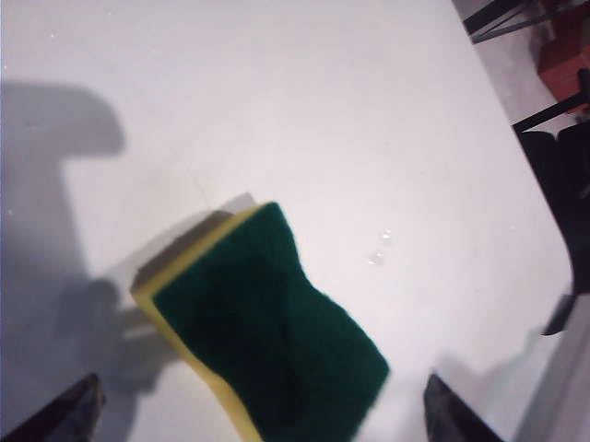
From the end effector fingertips to the sponge it is 8.3 centimeters.
